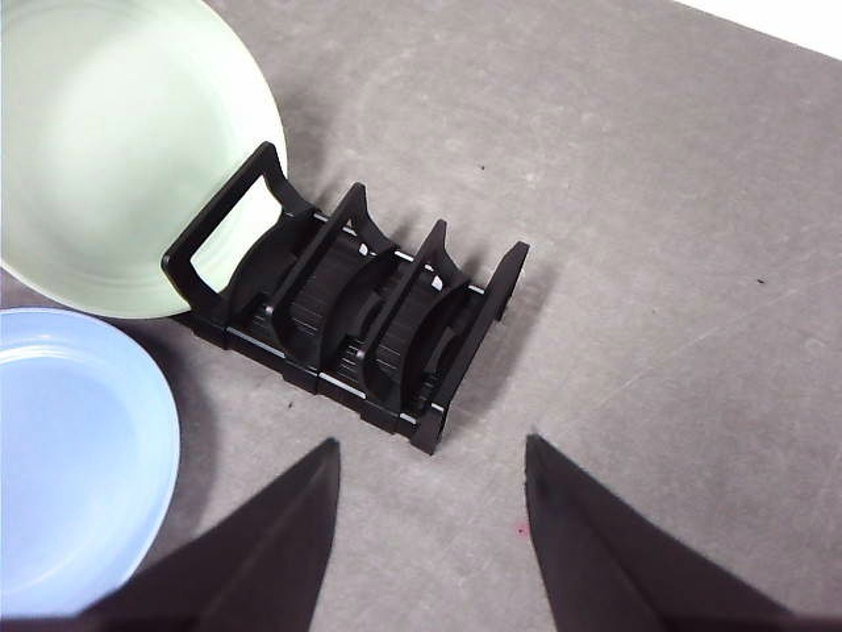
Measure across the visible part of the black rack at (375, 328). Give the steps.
True span ≈ 17.5 cm
Edges: (201, 210), (477, 348)
Apparent span = sqrt((477 - 201)^2 + (348 - 210)^2) = 309 px
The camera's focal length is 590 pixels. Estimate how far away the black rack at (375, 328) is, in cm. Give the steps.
Depth = focal length * true span / apparent span = 590 * 17.5 / 309 = 33.4 cm
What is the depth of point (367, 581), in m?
0.33
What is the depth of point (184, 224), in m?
0.38
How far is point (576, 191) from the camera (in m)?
0.47
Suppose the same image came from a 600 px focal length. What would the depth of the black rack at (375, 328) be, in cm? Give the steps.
Depth = focal length * true span / apparent span = 600 * 17.5 / 309 = 34.0 cm
